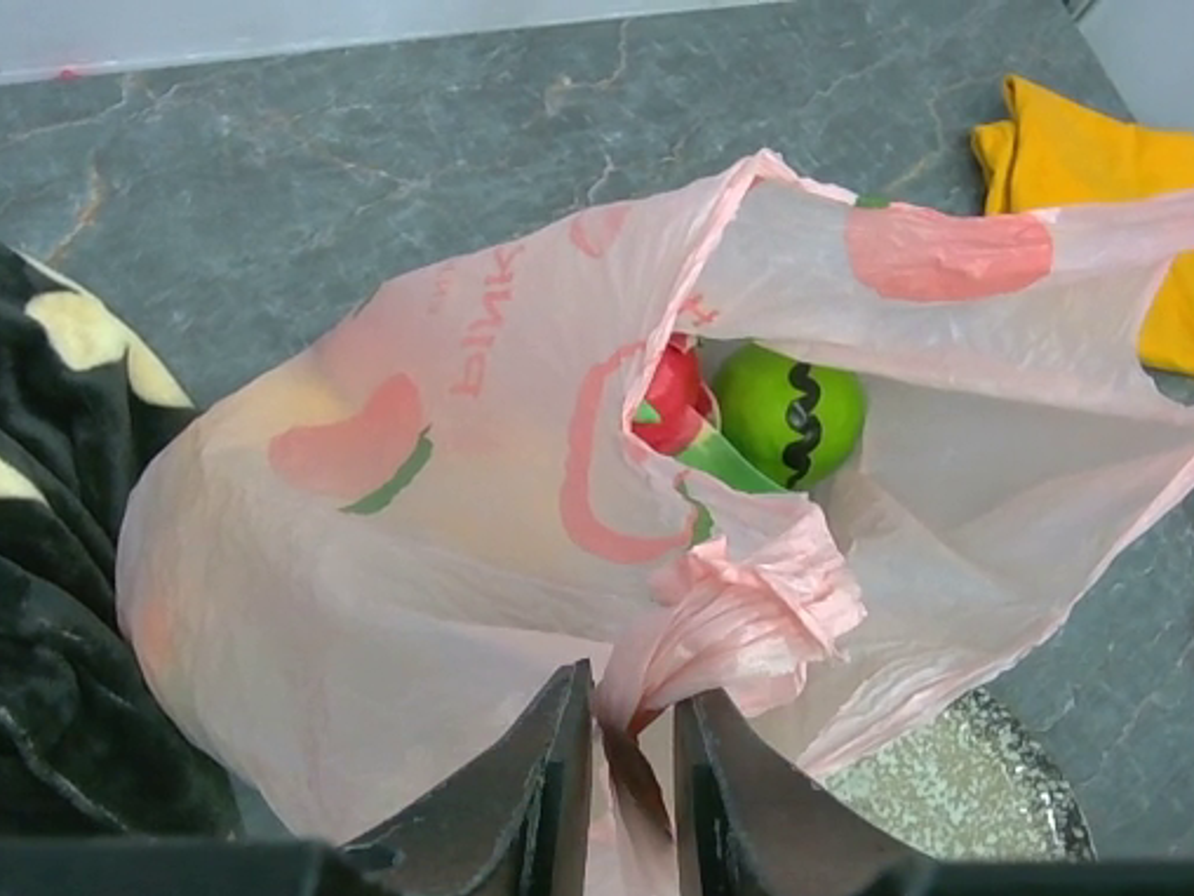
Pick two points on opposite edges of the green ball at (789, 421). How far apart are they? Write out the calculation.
True size ≈ 7.3 cm
Edges: (718, 401), (856, 441)
Size in the image = √((856 - 718)² + (441 - 401)²) = 144 px
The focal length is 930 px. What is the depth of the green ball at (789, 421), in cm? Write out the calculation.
Depth = focal length × true size / size in the image = 930 × 7.3 / 144 = 47.1 cm
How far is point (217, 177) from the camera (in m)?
0.48
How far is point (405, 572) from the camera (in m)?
0.28
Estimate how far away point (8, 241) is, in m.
0.43
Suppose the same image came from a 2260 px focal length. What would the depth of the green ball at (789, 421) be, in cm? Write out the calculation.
Depth = focal length × true size / size in the image = 2260 × 7.3 / 144 = 114.6 cm
